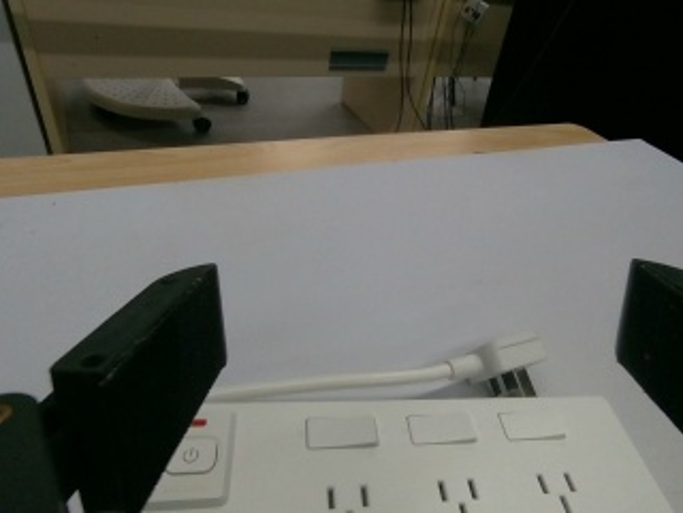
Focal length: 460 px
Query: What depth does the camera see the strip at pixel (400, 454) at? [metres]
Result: The camera is 0.190 m from the strip at pixel (400, 454).
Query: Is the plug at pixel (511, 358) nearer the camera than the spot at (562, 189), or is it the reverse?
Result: the plug at pixel (511, 358)
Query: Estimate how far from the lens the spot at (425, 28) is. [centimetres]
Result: I'd say 150.7 cm.
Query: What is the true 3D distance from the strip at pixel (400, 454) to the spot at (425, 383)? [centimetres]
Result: 6.5 cm or so.
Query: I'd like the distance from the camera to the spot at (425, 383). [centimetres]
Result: Maybe 25.0 cm.
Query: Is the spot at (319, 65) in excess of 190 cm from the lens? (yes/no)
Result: no
